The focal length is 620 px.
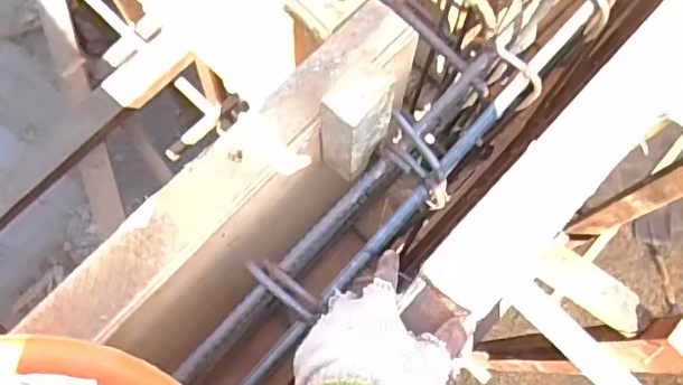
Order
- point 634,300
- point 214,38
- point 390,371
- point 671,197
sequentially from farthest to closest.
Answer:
point 214,38
point 671,197
point 634,300
point 390,371

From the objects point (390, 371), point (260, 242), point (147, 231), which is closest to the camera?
point (390, 371)

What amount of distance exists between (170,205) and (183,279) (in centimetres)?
6.6

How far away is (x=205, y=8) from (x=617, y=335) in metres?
1.76

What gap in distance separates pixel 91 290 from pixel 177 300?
8.2cm

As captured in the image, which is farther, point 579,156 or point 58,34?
point 579,156

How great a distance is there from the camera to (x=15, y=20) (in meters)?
2.19

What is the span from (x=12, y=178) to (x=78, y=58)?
1.533ft

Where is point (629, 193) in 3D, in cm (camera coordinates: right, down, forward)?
(80.6, 0.2, 173.8)

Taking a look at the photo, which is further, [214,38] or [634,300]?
[214,38]

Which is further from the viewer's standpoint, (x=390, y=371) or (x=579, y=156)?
(x=579, y=156)

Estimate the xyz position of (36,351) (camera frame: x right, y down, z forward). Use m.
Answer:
(-0.165, 0.086, 0.337)

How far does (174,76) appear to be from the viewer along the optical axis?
2038mm

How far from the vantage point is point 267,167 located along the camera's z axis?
55.9 centimetres

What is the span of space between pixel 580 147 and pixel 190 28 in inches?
64.22

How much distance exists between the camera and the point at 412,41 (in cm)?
60.3

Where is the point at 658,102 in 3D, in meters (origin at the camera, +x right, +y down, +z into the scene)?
(1.175, -0.334, 2.300)

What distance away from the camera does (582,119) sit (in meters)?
2.51

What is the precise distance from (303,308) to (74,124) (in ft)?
5.43

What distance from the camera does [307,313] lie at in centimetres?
54.9

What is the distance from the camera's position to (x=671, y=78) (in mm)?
2246

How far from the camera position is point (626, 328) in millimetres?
1011

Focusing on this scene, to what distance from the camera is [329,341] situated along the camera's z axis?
47.3cm
